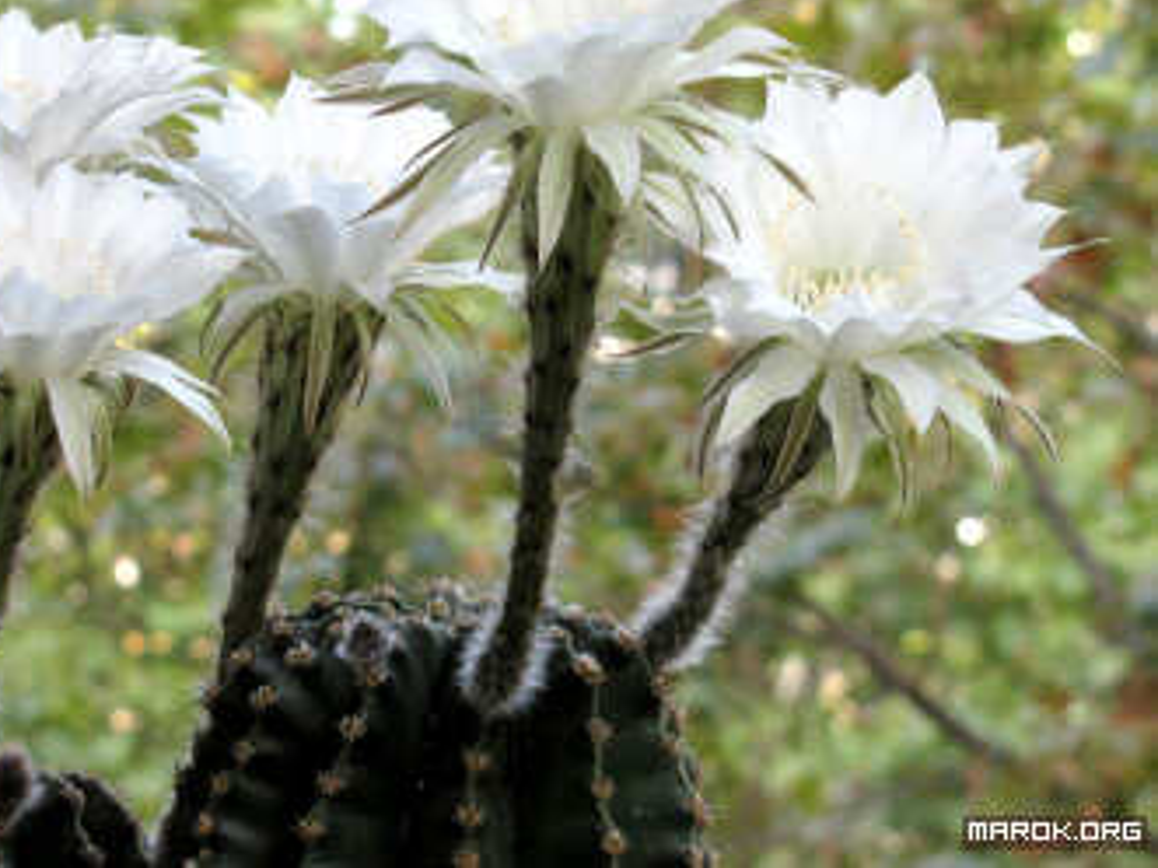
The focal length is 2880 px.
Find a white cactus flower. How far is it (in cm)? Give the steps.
Location: (869, 260)
Edge pixels: (711, 145), (1005, 390)
Size in the image = √((1005 - 711)² + (390 - 145)²) = 383 px
Actual size ≈ 9.1 cm
Distance from the camera = focal length · actual size / size in the image = 2880 · 9.1 / 383 = 68.4 cm
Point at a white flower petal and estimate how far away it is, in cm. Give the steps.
Location: (844, 421)
Edge pixels: (841, 365), (848, 491)
Size in the image = √((848 - 841)² + (491 - 365)²) = 126 px
Actual size ≈ 2.9 cm
Distance from the camera = focal length · actual size / size in the image = 2880 · 2.9 / 126 = 66.3 cm
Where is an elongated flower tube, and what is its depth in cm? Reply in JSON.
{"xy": [572, 124], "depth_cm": 63.3}
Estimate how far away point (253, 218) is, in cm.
67.7
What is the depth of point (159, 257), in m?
0.659
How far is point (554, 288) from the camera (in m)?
0.658
